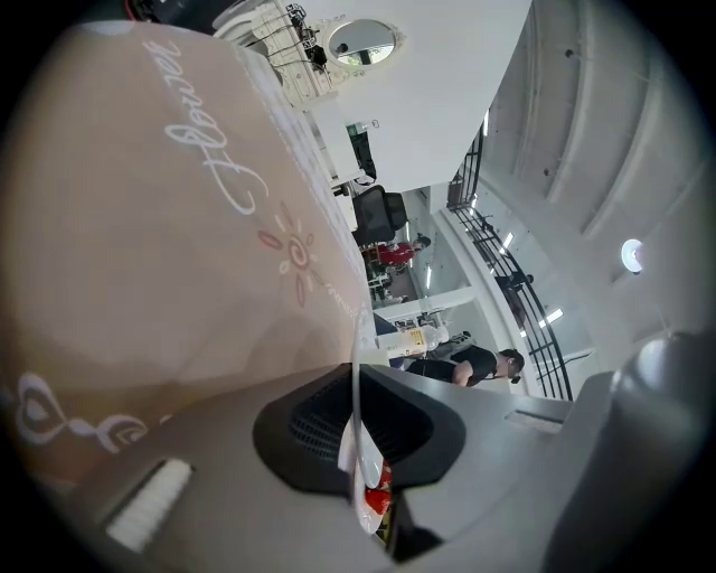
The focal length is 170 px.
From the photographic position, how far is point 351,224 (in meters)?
1.385

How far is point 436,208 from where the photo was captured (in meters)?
3.803

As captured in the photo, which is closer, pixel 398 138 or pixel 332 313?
pixel 332 313

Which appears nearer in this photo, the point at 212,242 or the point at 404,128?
the point at 212,242

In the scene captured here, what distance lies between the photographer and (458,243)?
3.325 m

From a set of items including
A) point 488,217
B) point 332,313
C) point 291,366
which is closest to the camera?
point 291,366

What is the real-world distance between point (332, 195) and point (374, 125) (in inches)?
44.57

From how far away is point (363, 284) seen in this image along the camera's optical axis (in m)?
0.533

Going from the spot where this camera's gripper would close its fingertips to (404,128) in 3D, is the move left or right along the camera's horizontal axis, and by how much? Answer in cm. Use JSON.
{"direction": "right", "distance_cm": 46.2}

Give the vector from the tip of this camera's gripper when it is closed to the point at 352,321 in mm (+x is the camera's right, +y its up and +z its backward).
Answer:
(-17, -19, -201)

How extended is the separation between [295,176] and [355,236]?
4.252ft

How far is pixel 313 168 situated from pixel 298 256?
252mm

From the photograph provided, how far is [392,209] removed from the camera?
55.52 inches

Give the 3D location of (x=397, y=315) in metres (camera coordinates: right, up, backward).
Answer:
(0.708, -0.569, -2.932)

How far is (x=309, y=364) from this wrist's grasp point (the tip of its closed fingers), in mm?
60

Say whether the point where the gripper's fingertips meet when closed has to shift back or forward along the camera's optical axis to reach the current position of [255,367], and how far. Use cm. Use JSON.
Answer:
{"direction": "back", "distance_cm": 2.7}

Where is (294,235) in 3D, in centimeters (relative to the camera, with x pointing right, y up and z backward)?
(-6.8, 5.1, -17.2)

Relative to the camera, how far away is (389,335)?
1.369 feet

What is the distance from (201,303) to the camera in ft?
0.206

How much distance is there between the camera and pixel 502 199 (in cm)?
363.5

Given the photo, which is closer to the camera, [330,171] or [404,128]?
[330,171]

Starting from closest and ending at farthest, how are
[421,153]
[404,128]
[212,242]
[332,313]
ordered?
[212,242] < [332,313] < [404,128] < [421,153]

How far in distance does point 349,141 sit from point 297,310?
27.02 inches

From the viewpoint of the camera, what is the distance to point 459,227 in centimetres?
343.4

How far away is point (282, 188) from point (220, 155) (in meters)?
0.086

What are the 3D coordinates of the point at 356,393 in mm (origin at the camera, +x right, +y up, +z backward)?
(-1, -70, -96)

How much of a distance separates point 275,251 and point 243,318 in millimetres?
67
